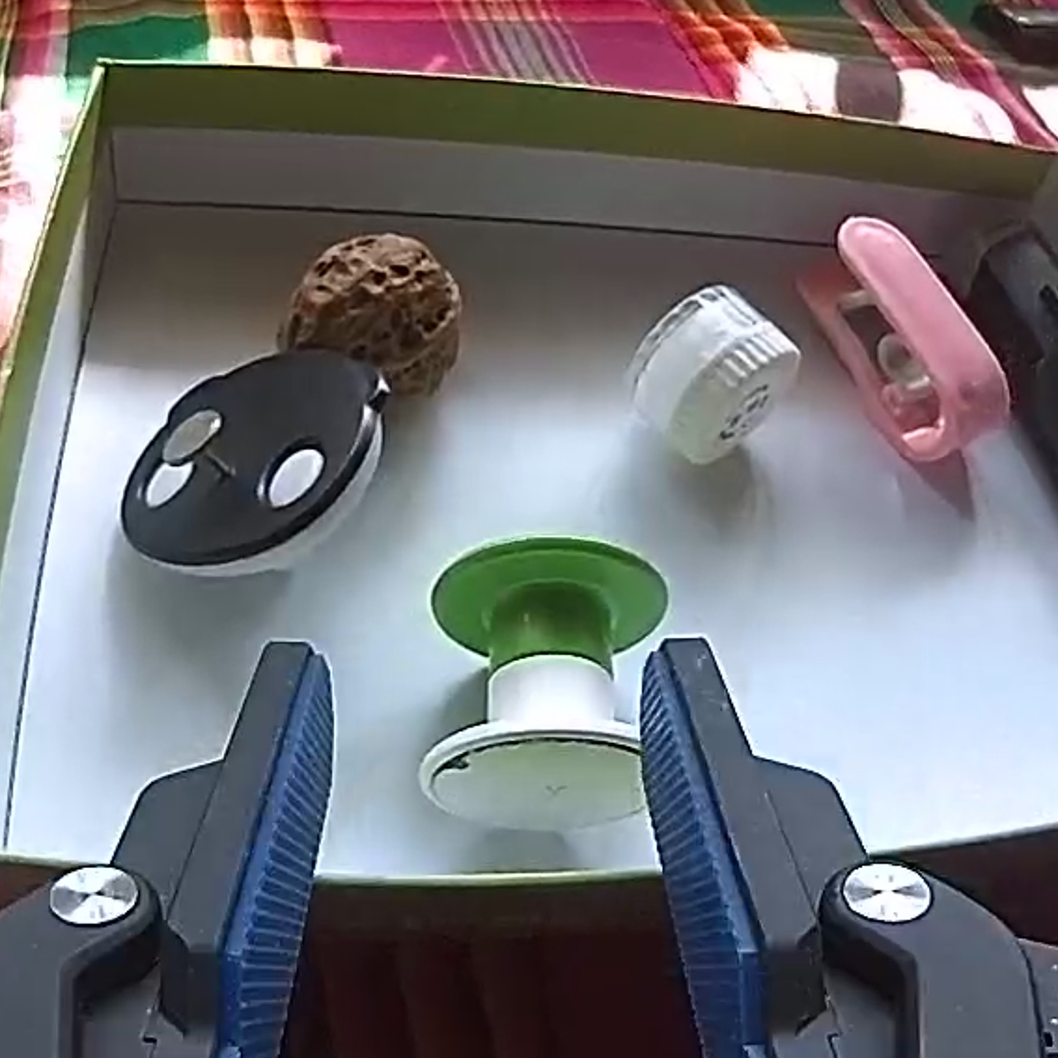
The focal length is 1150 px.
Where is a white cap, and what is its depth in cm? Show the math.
Pixel: (717, 375)
Edge pixels: (653, 433), (764, 315)
Span in pixels = sqrt((764 - 653)^2 + (433 - 315)^2) = 162 px
Actual span: about 2.7 cm
Distance = focal length * actual span / span in pixels = 1150 * 2.7 / 162 = 19.2 cm
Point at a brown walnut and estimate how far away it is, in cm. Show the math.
Pixel: (375, 305)
Edge pixels: (306, 271), (460, 342)
Span in pixels = sqrt((460 - 306)^2 + (342 - 271)^2) = 170 px
Actual span: about 2.8 cm
Distance = focal length * actual span / span in pixels = 1150 * 2.8 / 170 = 18.9 cm
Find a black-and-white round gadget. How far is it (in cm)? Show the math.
Pixel: (260, 469)
Edge pixels: (153, 561), (353, 360)
Span in pixels = sqrt((353 - 153)^2 + (561 - 360)^2) = 284 px
Actual span: about 4.2 cm
Distance = focal length * actual span / span in pixels = 1150 * 4.2 / 284 = 17.0 cm
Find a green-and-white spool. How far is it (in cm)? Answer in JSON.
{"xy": [549, 674], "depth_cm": 14.5}
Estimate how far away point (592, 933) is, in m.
0.14
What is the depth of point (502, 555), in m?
0.15
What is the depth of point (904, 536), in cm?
20.0
